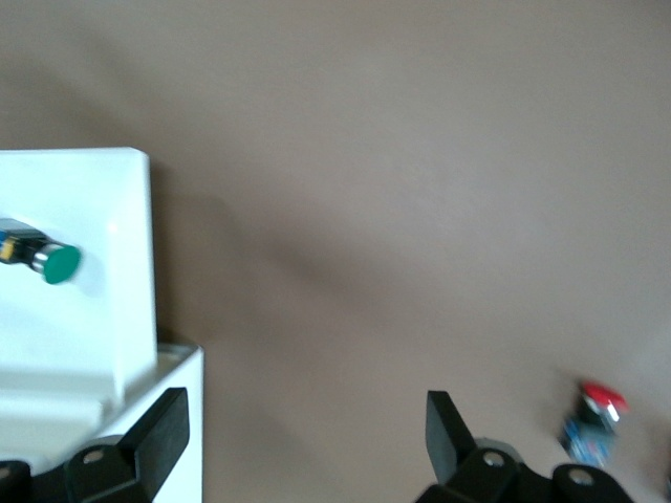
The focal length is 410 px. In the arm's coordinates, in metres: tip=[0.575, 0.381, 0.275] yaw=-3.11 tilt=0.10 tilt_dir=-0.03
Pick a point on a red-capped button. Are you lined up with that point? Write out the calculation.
Red-capped button: at (604, 395)
Going straight down, the gripper lands at: (351, 279)
Error right in the picture: about 0.261 m
Error up in the picture: about -0.115 m
Picture right, in the arm's axes = (cos(yaw), sin(yaw)) = (cos(-3.11), sin(-3.11)) = (-1.000, -0.032)
Picture up, in the arm's axes = (-sin(yaw), cos(yaw)) = (0.032, -1.000)
Move = error right * picture right + error up * picture up = 0.261 * (-1.000, -0.032) + (-0.115) * (0.032, -1.000) = (-0.265, 0.107) m
New position = tip + move = (0.575, 0.381) + (-0.265, 0.107) = (0.310, 0.488) m
Length of the move = sqrt((-0.265)^2 + 0.107^2) = 0.286 m
Lined up (within 0.02 m)? 0.286 >= 0.02, so no
